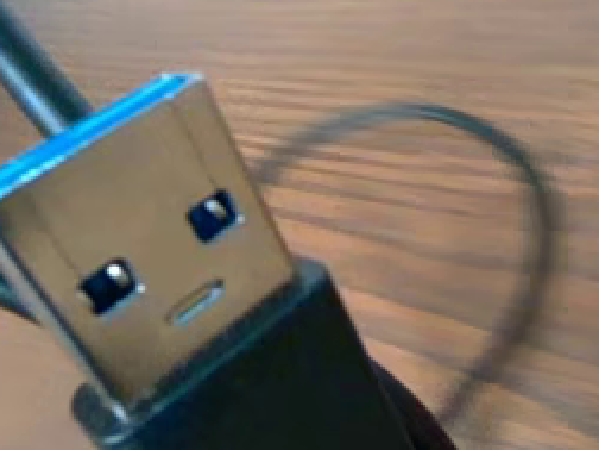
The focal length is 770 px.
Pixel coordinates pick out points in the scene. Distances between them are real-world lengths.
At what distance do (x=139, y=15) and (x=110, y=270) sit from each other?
1.135ft

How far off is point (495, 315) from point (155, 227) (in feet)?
0.59

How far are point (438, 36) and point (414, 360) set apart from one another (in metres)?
0.13

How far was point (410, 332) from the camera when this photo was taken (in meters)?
0.25

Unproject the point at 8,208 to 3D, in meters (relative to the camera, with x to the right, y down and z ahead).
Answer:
(-0.024, -0.001, 0.069)

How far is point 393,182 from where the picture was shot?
0.911ft

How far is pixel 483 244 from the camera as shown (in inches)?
9.81

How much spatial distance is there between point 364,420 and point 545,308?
16.2 centimetres

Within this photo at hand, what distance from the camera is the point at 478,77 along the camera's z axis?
27.8cm

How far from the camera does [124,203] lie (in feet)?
0.24

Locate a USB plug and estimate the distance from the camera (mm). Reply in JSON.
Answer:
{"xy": [143, 258], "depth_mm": 73}

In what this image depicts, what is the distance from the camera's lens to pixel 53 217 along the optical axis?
0.07m

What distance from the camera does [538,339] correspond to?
22.6 centimetres

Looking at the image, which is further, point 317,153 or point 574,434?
point 317,153

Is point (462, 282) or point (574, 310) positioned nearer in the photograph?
point (574, 310)

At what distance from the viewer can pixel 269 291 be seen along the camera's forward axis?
78 millimetres

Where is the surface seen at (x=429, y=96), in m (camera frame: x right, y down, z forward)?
(0.049, -0.047, 0.286)

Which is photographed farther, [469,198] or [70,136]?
[469,198]
